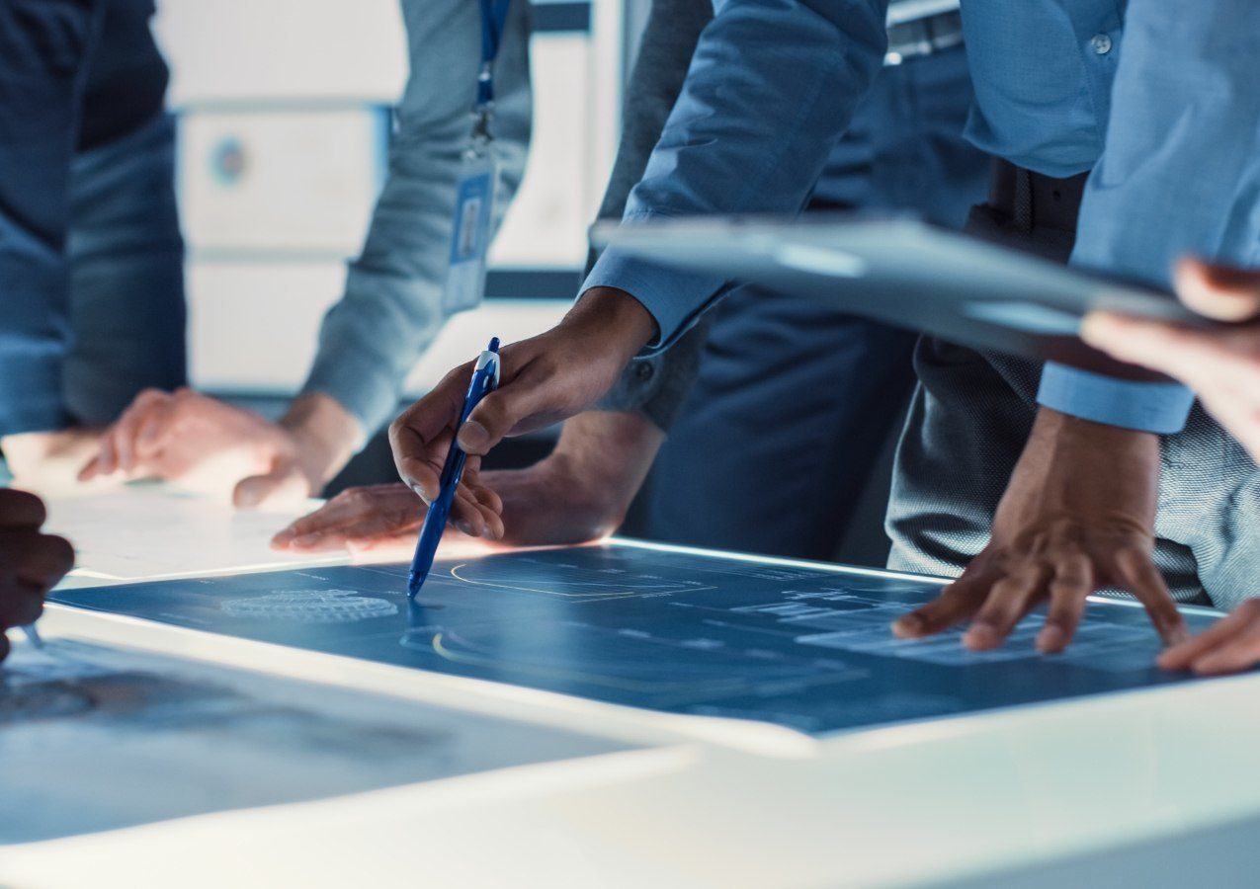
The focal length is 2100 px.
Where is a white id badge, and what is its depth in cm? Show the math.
Location: (470, 233)
Edges: (461, 311), (486, 146)
Size in the image = sqrt((486 - 461)^2 + (311 - 146)^2) = 167 px
Physical size: about 12.1 cm
Distance from the camera = focal length * physical size / size in the image = 2100 * 12.1 / 167 = 152.2 cm
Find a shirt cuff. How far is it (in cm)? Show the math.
Location: (1116, 399)
Edges: (1041, 385), (1188, 413)
Size in the image = sqrt((1188 - 1041)^2 + (413 - 385)^2) = 150 px
Physical size: about 7.0 cm
Distance from the camera = focal length * physical size / size in the image = 2100 * 7.0 / 150 = 98.0 cm
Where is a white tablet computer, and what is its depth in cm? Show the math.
Location: (899, 275)
Edges: (597, 229), (1208, 325)
Size in the image = sqrt((1208 - 597)^2 + (325 - 229)^2) = 618 px
Physical size: about 22.4 cm
Distance from the camera = focal length * physical size / size in the image = 2100 * 22.4 / 618 = 76.1 cm
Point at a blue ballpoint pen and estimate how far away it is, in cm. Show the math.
Location: (453, 470)
Edges: (410, 596), (495, 337)
Size in the image = sqrt((495 - 410)^2 + (596 - 337)^2) = 273 px
Physical size: about 14.3 cm
Distance from the camera = focal length * physical size / size in the image = 2100 * 14.3 / 273 = 110.0 cm
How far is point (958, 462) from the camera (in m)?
1.325
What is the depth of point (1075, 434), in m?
0.992
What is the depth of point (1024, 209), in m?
1.279
